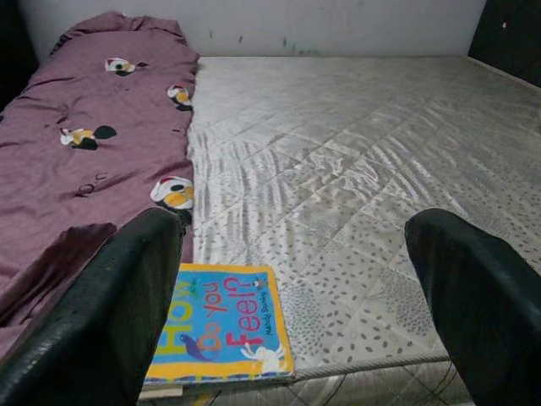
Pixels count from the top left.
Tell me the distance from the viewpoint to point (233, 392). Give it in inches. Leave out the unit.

14.6

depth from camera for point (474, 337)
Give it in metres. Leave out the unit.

0.073

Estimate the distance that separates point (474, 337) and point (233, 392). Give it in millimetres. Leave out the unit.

355

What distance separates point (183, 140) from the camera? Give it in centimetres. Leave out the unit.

78.6

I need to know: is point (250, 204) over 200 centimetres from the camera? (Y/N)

N

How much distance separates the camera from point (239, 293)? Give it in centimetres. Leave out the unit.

46.3

